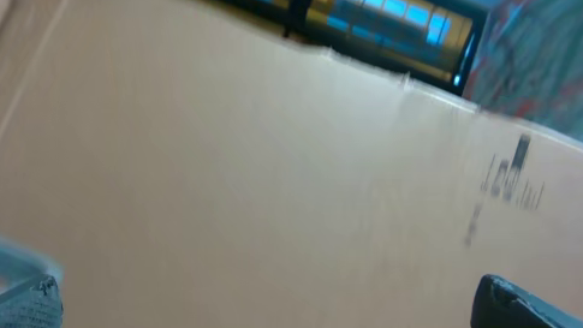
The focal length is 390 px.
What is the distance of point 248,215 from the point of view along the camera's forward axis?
69.1 cm

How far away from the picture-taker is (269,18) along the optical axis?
1.838 meters

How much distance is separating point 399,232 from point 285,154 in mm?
245

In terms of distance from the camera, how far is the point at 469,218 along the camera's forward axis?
0.722 m

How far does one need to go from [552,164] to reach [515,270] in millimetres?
209

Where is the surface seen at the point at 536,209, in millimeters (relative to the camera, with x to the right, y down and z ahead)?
(440, 82, 734)

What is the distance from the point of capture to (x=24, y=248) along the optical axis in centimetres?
65.9

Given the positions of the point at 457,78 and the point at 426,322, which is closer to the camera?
the point at 426,322

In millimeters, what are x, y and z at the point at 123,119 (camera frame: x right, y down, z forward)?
(-312, -83, 700)

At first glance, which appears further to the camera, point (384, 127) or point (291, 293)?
point (384, 127)

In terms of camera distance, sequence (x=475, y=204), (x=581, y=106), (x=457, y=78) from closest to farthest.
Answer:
(x=475, y=204), (x=581, y=106), (x=457, y=78)

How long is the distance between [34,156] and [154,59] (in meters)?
0.286

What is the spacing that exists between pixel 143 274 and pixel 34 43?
0.491 metres

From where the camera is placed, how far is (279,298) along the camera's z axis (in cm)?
67.6

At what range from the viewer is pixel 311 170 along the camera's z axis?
709 millimetres

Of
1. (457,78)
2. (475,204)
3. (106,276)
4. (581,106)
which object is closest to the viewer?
(106,276)

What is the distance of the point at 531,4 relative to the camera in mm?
1642

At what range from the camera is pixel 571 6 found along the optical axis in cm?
146.6

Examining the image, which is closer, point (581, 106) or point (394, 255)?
point (394, 255)

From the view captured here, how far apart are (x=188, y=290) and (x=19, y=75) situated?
20.40 inches

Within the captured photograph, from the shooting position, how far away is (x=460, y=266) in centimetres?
71.0

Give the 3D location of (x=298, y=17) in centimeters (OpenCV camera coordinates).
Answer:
(3.1, -69.3, 184.0)

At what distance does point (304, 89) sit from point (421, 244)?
34.7 centimetres
